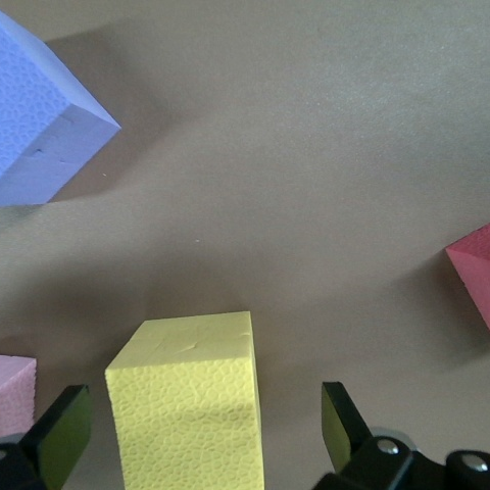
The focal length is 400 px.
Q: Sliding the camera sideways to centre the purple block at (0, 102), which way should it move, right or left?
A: left
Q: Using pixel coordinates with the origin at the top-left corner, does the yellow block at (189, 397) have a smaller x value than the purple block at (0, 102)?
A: no
